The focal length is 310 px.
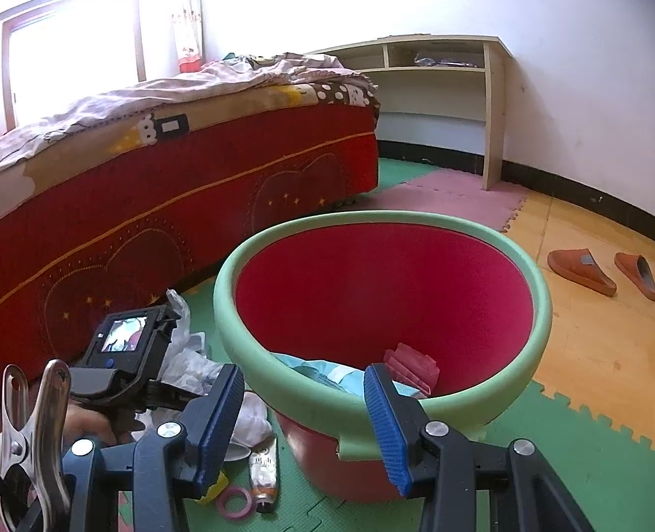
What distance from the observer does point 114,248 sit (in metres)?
0.526

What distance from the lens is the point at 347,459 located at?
0.426 feet

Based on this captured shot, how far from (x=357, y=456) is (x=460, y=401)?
57 mm

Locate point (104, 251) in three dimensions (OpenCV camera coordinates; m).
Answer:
(-0.455, -0.040, 0.510)

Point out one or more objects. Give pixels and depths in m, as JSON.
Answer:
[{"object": "red bed", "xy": [105, 206], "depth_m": 0.491}, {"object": "tube", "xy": [263, 476], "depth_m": 0.303}, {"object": "pink scrap", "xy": [410, 364], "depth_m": 0.377}, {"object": "pink tape roll", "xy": [233, 500], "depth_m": 0.279}]

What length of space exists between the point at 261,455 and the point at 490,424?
0.323m

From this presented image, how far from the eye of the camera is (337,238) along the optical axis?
0.334m

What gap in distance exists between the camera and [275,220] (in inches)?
33.38

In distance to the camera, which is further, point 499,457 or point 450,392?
point 450,392

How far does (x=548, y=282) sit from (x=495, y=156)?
0.995m

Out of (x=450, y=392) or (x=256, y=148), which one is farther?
(x=256, y=148)

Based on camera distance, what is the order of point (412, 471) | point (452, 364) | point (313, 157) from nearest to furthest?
1. point (412, 471)
2. point (452, 364)
3. point (313, 157)

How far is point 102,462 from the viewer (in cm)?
5.5

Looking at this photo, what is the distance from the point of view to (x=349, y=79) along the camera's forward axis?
0.936m

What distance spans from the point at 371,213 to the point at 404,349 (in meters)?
0.187

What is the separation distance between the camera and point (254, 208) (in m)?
0.783

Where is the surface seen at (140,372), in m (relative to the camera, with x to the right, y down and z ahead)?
(-0.166, 0.092, 0.223)

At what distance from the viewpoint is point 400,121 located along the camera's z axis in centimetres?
185.7
